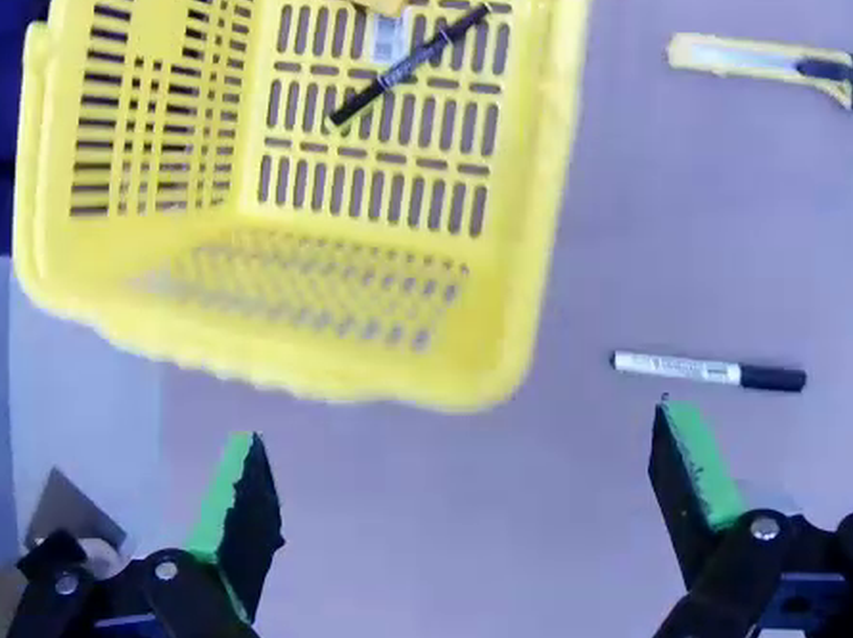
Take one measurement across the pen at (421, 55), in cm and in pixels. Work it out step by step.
Physical size ≈ 12.7 cm
Edge pixels: (332, 123), (487, 6)
Apparent size = √((487 - 332)² + (123 - 6)²) = 194 px
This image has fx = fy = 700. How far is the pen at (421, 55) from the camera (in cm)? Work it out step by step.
Depth = focal length × physical size / apparent size = 700 × 12.7 / 194 = 45.8 cm
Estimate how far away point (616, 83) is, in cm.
42.9
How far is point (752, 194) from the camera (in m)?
0.414
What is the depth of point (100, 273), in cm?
34.3
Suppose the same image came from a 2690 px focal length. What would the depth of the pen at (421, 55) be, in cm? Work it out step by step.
Depth = focal length × physical size / apparent size = 2690 × 12.7 / 194 = 176.1 cm
